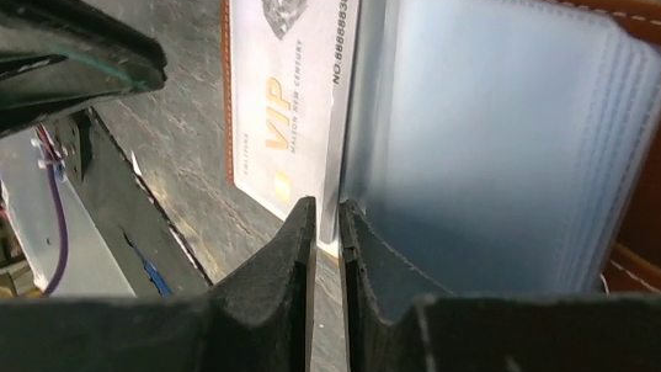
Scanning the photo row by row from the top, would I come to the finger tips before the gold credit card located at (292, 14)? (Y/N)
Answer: N
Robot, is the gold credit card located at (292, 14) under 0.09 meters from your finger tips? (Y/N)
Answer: Y
